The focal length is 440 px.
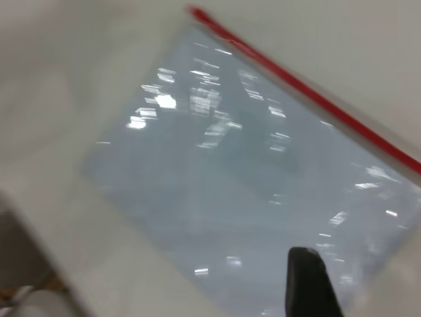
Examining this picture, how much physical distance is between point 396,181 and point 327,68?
0.413 ft

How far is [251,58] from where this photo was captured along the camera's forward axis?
46.4 centimetres

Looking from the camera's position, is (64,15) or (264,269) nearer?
(264,269)

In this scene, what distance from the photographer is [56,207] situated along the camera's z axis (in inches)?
20.45

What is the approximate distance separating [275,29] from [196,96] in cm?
10.8

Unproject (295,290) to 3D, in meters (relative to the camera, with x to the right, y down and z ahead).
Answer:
(0.019, 0.029, 0.098)

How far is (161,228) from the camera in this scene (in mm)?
472

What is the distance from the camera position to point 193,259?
1.491 ft

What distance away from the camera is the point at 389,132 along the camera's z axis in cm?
40.9

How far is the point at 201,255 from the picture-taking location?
0.45m

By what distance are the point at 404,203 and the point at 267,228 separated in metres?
0.13

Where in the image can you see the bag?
[255, 168]

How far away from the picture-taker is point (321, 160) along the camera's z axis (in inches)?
16.74

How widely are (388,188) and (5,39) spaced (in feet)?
1.63

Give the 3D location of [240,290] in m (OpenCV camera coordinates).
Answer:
(0.029, 0.130, 0.435)

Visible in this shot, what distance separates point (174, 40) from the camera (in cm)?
49.5
